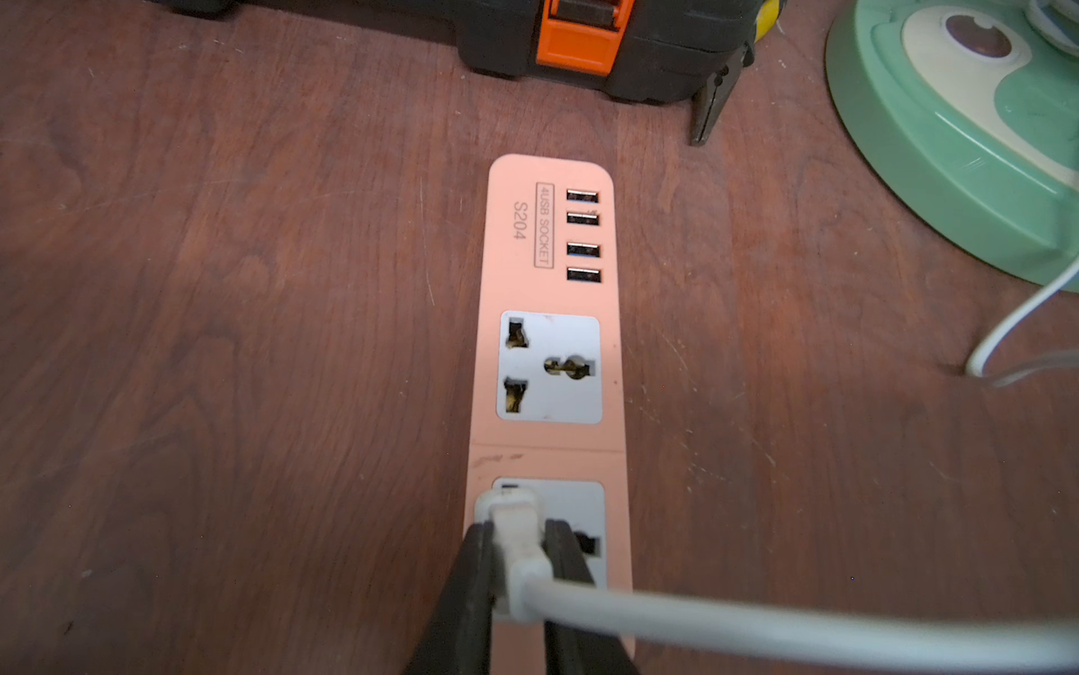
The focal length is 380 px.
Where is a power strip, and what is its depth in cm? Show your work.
Pixel: (548, 413)
Endpoints: (475, 376), (621, 370)
Size in pixels = sqrt((621 - 475)**2 + (376 - 370)**2) = 146 px
True size ~ 6.0 cm
Distance from the camera = focal length * true size / size in pixels = 380 * 6.0 / 146 = 15.6 cm
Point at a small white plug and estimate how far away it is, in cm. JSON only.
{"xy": [511, 507], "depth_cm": 9.7}
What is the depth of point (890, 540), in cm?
15.2
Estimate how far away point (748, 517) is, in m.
0.149
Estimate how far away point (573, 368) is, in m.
0.157
